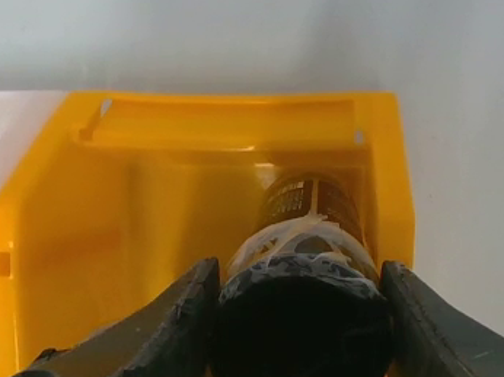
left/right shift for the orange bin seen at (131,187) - Left by 7.1 cm
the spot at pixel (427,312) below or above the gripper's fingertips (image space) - Below
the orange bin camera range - 23.8 cm
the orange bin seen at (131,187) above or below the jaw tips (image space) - Above
